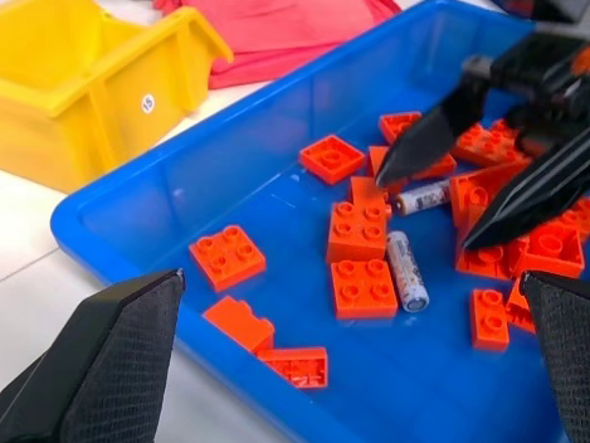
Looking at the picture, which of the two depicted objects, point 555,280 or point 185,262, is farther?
point 185,262

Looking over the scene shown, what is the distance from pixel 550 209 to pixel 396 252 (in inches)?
3.10

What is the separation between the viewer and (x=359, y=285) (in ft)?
0.81

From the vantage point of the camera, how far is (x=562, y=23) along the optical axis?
7.99 inches

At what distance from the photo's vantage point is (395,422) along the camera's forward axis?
0.21 meters

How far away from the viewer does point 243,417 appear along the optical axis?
0.21 m

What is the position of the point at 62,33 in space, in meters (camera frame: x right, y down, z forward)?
(-0.173, -0.140, 0.377)

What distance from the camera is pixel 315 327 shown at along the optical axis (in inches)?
9.44

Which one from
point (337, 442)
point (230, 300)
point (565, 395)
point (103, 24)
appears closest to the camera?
point (565, 395)

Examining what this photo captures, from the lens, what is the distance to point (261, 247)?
0.28m

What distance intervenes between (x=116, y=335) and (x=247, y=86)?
1.205 ft

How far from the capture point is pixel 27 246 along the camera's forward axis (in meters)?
0.28

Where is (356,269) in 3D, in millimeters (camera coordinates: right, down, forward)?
(32, 25, 254)

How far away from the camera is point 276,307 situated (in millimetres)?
247

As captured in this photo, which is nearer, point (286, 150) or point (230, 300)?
point (230, 300)

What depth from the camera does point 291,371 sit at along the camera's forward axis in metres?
0.21

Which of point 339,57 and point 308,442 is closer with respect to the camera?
point 308,442

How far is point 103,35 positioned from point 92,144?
0.16 m

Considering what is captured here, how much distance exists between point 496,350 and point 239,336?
12.2 centimetres

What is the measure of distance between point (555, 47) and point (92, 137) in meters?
0.24

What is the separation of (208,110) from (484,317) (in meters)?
0.26

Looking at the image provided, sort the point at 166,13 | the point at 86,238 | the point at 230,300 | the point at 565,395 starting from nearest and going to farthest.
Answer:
1. the point at 565,395
2. the point at 86,238
3. the point at 230,300
4. the point at 166,13

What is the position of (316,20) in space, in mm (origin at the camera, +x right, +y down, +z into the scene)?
(21, -193, 484)
